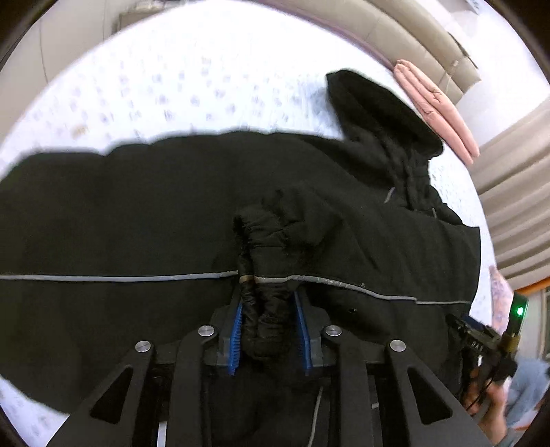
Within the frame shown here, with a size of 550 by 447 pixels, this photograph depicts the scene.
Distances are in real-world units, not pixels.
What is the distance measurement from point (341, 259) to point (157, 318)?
117 mm

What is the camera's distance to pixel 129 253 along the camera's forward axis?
0.11m

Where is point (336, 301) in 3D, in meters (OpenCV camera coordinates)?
(0.041, 0.041, 0.123)

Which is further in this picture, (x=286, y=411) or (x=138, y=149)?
(x=138, y=149)

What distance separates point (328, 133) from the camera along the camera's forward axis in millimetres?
241

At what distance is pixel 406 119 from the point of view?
10.95 inches

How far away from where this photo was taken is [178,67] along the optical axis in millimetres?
191

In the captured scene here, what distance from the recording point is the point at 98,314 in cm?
9.1

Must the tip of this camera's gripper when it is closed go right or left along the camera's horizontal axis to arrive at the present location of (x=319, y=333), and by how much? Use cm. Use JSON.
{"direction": "right", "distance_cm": 2.0}

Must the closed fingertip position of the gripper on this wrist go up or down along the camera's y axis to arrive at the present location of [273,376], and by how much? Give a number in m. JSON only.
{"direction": "down", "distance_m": 0.053}

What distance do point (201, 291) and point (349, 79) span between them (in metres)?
0.34

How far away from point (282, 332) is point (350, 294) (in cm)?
5.0

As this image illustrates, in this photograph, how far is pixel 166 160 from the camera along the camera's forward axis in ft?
0.45

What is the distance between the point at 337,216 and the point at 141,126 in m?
0.18

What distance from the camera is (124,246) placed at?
111 millimetres

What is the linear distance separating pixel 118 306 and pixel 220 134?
0.15 meters

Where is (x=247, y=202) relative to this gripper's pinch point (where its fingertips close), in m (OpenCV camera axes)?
(-0.016, -0.058, 0.020)

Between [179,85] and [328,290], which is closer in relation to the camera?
[328,290]

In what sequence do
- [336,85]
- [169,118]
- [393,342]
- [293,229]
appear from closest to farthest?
[393,342]
[293,229]
[169,118]
[336,85]

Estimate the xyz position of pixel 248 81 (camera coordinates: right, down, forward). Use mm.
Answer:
(-30, -201, 224)

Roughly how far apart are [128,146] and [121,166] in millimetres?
22

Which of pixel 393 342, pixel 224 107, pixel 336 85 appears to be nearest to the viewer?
pixel 393 342

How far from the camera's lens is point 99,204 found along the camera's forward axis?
0.11 meters

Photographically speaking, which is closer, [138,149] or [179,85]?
[138,149]

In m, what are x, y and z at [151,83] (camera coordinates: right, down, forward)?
(-0.135, -0.171, 0.167)

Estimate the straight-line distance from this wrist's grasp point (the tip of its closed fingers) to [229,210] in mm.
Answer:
60

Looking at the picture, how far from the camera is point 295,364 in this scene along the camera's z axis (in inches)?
4.36
